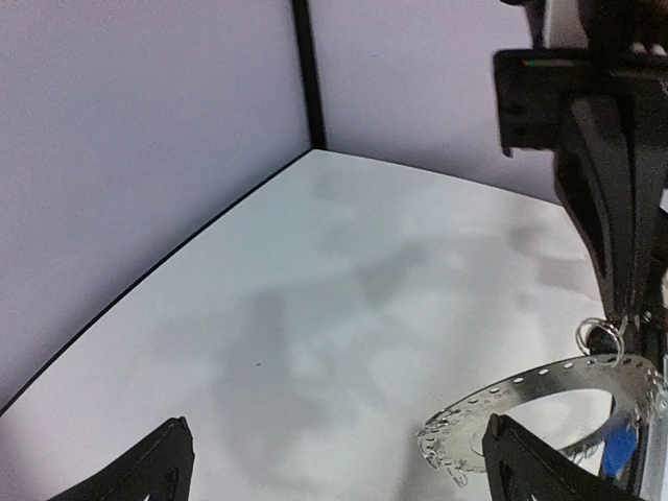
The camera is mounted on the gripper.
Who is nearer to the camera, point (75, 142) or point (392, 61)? point (75, 142)
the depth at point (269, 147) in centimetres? 79.0
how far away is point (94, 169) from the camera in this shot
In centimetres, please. 46.6
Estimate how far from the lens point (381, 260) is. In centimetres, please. 53.2
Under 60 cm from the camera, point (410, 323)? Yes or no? yes
